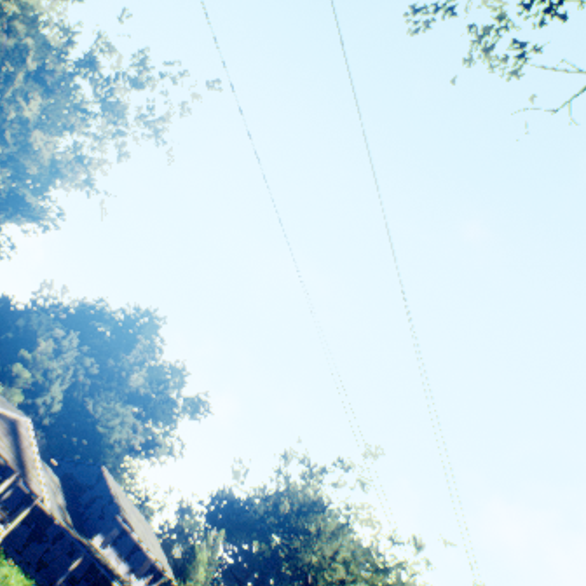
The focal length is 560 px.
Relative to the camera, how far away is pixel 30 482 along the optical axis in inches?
1273

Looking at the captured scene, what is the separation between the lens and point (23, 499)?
40.4m

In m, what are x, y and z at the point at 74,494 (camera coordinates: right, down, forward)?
(-20.07, 18.02, 50.31)

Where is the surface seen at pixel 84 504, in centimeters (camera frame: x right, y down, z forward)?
(-1861, 1844, 4912)

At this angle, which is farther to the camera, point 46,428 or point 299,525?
point 46,428

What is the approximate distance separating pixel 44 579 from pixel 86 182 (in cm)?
3557

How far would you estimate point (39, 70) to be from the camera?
71.3 ft

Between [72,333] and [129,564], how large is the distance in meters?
26.0

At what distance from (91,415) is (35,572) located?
2290cm

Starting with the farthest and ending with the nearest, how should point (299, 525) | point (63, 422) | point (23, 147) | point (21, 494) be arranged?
point (63, 422) > point (299, 525) > point (21, 494) > point (23, 147)

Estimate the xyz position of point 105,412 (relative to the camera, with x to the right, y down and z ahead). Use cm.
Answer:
(-2084, 1286, 6051)

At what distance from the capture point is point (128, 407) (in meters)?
62.1

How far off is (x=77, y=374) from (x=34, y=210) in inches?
802

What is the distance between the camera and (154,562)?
52.1 meters

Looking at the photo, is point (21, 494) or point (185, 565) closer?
point (21, 494)

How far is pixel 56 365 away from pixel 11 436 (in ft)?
104

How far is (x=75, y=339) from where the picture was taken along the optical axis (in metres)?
67.2

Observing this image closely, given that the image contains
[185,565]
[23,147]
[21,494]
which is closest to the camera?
[23,147]

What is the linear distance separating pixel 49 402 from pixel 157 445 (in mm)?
14936

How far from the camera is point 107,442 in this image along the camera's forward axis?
60465 mm

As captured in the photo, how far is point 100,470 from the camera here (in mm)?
51654

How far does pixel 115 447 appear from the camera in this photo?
2545 inches

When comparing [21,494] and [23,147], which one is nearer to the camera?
[23,147]
